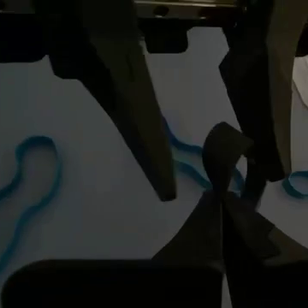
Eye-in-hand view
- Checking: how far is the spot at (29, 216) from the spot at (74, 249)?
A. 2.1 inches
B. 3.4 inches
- A.
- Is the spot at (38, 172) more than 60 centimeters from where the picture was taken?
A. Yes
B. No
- B.
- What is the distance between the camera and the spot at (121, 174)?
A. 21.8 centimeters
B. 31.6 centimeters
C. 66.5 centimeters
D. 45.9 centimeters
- B.
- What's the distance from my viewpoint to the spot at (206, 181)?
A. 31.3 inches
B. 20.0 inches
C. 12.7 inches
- C.
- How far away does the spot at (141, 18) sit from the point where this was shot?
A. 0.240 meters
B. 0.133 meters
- B.
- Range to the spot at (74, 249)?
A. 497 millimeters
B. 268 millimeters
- B.
